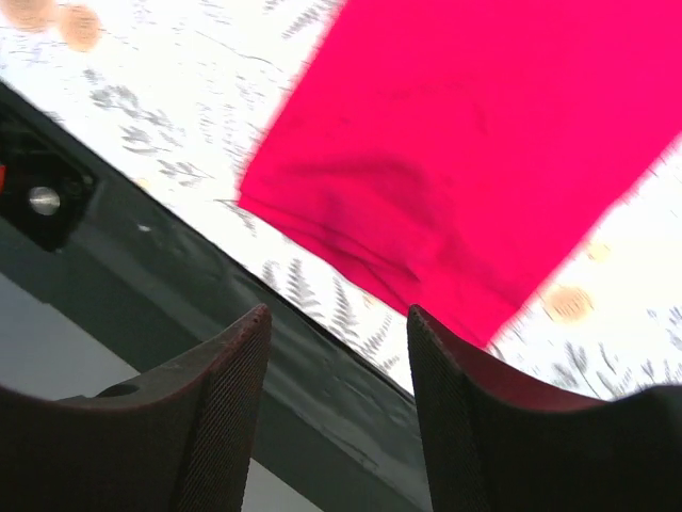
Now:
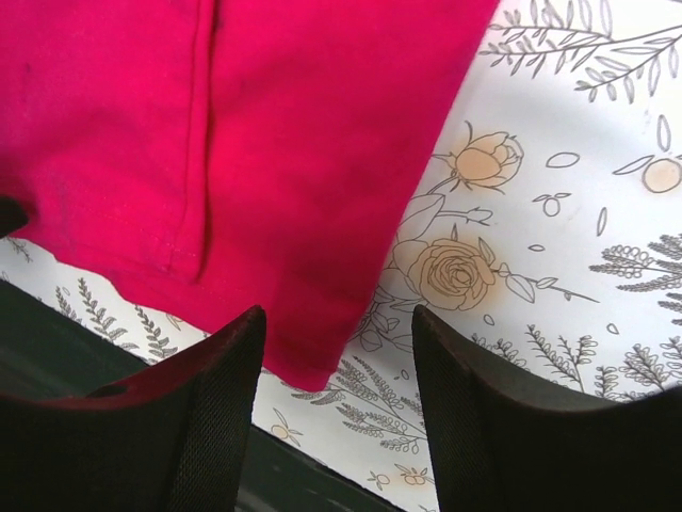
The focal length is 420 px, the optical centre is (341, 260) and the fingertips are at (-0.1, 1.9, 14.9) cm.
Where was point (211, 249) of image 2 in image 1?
[436, 263]
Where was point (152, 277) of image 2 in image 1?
[384, 271]
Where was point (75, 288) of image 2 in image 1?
[286, 265]
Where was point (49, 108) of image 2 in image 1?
[351, 148]
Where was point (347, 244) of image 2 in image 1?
[519, 277]
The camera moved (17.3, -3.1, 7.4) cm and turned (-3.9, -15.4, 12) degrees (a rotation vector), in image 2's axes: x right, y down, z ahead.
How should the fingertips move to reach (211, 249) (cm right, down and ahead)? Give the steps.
Same point in image 1: (436, 263)
Lens distortion: small
With the camera's turn undone = (436, 263) rotated by (3.9, 15.4, -12) degrees = (561, 198)
Disparity in x = 561 - 211 = 350 px
Pixels from centre = 561 - 341 = 220 px
Depth = (focal length * move right - pixels from centre * move ahead) / disparity = (420 * 17.3 - 220 * 7.4) / 350 = (7266 - 1628) / 350 = 5638 / 350 = 16.1 cm
Right of the camera = (x - centre x) * depth / focal length = (211 - 341) * 16.1 / 420 = -5.0 cm
Down from the camera = (y - centre y) * depth / focal length = (249 - 260) * 16.1 / 420 = -0.4 cm
Offset = (right, down, depth) - fingertips = (-5.0, -0.4, 16.1) - (-0.1, 1.9, 14.9) = (-4.9, -2.3, 1.2) cm
Would closing now pinch that exact spot? no
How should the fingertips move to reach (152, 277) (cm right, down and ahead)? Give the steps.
Same point in image 1: (384, 271)
Lens distortion: small
With the camera's turn undone = (384, 271) rotated by (3.9, 15.4, -12) degrees = (502, 220)
Disparity in x = 502 - 152 = 350 px
Pixels from centre = 502 - 341 = 161 px
Depth = (focal length * move right - pixels from centre * move ahead) / disparity = (420 * 17.3 - 161 * 7.4) / 350 = (7266 - 1191.4) / 350 = 6074.6 / 350 = 17.4 cm
Right of the camera = (x - centre x) * depth / focal length = (152 - 341) * 17.4 / 420 = -7.8 cm
Down from the camera = (y - centre y) * depth / focal length = (277 - 260) * 17.4 / 420 = 0.7 cm
Offset = (right, down, depth) - fingertips = (-7.8, 0.7, 17.4) - (-0.1, 1.9, 14.9) = (-7.7, -1.2, 2.5) cm
Would closing now pinch that exact spot? no
